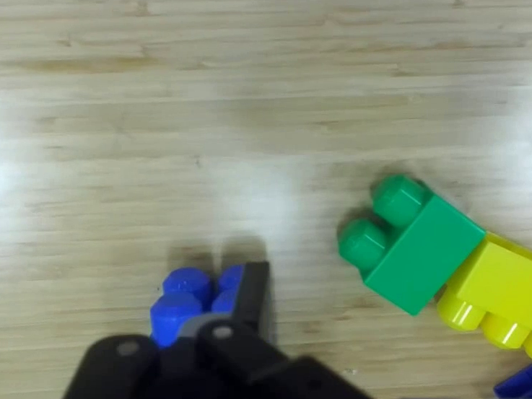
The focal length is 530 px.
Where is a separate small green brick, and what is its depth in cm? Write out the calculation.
Pixel: (406, 255)
Opposite edges: (372, 289), (441, 198)
Span in the image = √((441 - 372)² + (289 - 198)²) = 114 px
Real span ≈ 6.3 cm
Distance from the camera = focal length · real span / span in the image = 530 · 6.3 / 114 = 29.3 cm
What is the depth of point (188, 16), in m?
0.27
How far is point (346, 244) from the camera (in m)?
0.29
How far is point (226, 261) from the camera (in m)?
0.32
